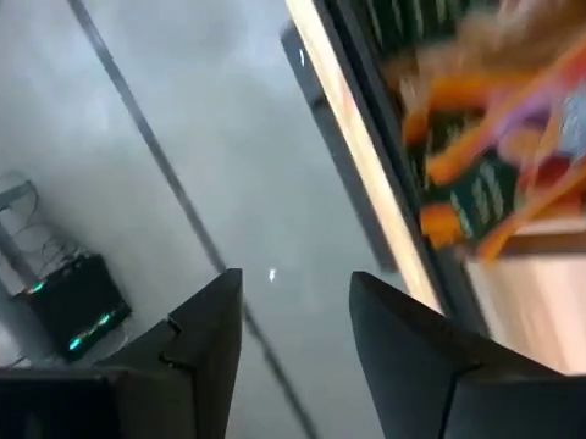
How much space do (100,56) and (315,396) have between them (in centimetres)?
171.1

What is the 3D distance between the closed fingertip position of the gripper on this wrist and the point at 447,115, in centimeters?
10.6

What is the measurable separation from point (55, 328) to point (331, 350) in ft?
4.284

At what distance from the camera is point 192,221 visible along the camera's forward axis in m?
1.673

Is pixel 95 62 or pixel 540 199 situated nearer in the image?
pixel 540 199

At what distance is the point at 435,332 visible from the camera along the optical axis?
0.073 m

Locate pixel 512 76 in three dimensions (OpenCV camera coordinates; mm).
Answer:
(86, -56, 160)

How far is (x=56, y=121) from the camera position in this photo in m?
1.762

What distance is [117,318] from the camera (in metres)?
2.082

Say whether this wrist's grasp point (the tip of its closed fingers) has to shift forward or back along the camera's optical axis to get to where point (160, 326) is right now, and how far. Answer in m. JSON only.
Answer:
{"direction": "back", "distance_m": 0.040}

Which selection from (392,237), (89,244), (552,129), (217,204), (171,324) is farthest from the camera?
(89,244)

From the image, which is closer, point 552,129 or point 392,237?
point 552,129

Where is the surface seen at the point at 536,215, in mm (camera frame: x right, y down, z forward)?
(102, -2, 173)

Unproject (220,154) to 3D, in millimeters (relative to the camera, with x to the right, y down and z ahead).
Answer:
(-269, -239, 1437)

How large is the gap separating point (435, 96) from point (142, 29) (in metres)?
1.468

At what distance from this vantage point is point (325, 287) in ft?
4.818

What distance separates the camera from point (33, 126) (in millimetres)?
1878

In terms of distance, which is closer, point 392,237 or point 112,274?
point 392,237

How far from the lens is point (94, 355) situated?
6.539 feet

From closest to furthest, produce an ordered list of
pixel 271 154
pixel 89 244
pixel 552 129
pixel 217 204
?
pixel 552 129
pixel 271 154
pixel 217 204
pixel 89 244

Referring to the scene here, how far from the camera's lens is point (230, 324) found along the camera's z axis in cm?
7.9

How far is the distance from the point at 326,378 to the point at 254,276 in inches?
21.67

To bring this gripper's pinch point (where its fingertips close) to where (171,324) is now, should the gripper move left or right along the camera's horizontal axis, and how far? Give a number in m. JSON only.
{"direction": "left", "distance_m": 0.025}

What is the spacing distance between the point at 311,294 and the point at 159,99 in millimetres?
943

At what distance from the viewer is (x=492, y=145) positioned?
16.9 cm

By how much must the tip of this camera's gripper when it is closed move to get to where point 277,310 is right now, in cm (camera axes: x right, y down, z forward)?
(-7.1, 36.3, 155.4)

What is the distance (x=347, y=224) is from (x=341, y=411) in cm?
97.2
